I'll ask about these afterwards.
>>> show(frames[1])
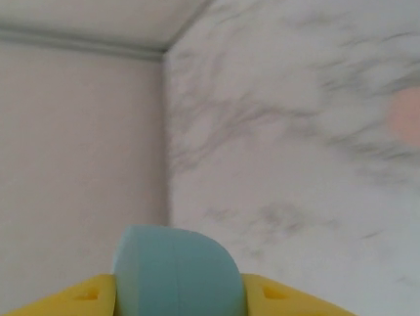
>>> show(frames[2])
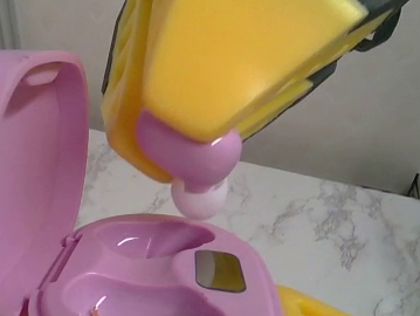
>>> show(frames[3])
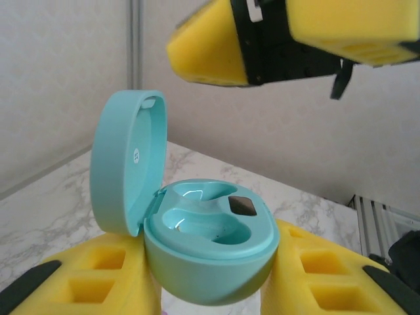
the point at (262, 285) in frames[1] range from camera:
3.3 inches.
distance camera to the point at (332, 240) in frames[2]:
23.9 inches.
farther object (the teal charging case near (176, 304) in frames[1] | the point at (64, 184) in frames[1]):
The point at (64, 184) in frames[1].
